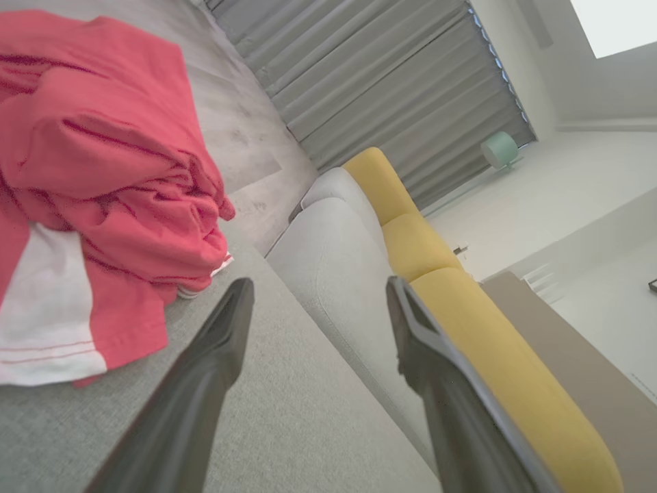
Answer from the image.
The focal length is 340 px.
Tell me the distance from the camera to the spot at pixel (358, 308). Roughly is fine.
I'd estimate 0.7m.
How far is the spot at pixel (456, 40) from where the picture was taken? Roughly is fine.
The depth is 3.2m.
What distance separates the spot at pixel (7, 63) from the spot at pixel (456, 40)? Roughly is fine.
Approximately 3.8m.
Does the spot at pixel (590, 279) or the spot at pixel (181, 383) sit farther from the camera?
Looks like the spot at pixel (590, 279).
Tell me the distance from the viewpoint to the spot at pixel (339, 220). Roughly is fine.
1.2m, roughly.
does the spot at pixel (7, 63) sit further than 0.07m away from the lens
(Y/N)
Y.
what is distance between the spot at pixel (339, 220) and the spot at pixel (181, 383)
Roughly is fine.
Around 1.2m, point to point.
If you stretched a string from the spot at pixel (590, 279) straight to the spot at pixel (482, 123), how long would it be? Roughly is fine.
The distance is about 2.1m.
